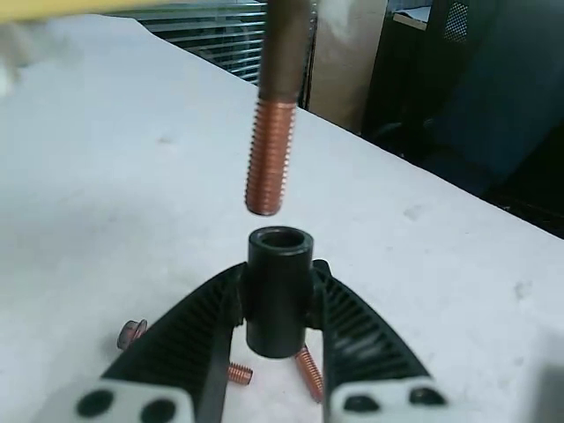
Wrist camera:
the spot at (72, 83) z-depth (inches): 18
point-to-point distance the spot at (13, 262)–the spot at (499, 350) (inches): 13
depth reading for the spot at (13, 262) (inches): 10
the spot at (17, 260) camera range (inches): 10
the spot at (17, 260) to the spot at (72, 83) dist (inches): 11
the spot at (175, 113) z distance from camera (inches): 18
